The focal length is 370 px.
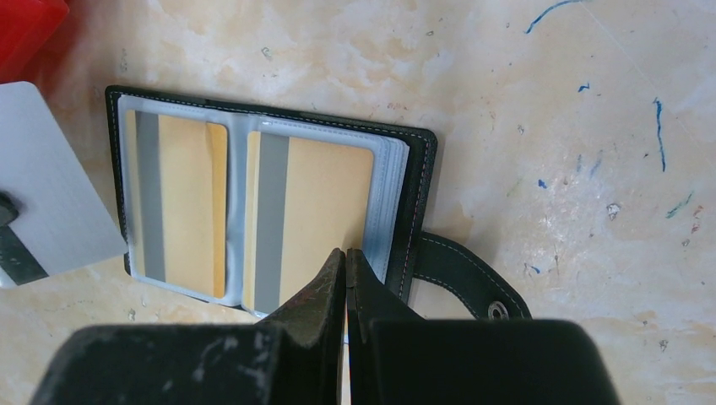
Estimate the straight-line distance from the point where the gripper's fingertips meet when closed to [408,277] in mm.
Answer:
28

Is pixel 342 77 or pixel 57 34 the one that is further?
pixel 57 34

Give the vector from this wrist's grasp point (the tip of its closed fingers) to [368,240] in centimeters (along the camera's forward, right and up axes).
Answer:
(0.4, 0.8, 0.5)

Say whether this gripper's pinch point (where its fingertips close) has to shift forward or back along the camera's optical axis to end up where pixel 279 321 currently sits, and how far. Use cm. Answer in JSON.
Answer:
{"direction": "back", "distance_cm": 7.2}

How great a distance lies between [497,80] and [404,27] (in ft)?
0.130

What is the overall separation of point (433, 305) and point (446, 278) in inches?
0.65

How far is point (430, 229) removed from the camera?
15.3 cm

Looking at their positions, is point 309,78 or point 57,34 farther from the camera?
point 57,34

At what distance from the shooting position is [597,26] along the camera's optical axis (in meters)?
0.119

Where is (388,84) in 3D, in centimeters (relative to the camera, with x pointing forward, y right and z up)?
(14.3, 1.2, 4.7)

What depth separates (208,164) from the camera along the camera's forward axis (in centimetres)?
16.1

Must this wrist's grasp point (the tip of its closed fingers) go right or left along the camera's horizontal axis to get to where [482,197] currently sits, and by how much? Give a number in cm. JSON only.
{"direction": "right", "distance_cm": 5.3}

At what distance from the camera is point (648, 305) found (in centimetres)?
13.6

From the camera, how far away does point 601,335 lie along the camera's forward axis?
0.470ft

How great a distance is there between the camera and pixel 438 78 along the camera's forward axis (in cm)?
13.7

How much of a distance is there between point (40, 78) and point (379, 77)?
189mm

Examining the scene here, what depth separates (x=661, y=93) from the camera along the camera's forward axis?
11.8 centimetres

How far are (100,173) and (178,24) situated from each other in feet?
0.314

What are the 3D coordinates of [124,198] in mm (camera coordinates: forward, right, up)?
(180, -116, 3)

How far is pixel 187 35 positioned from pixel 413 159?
0.383 feet

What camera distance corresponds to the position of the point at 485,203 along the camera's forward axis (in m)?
0.144

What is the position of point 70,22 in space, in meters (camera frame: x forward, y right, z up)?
(0.180, -0.144, 0.091)

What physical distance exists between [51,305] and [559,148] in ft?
1.031

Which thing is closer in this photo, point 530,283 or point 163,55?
point 530,283

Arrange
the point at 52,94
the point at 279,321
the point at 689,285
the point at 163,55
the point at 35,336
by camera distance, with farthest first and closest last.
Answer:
the point at 35,336, the point at 52,94, the point at 163,55, the point at 689,285, the point at 279,321

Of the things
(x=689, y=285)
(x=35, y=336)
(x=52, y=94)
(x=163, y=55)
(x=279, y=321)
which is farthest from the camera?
(x=35, y=336)

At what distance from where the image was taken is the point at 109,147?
193mm
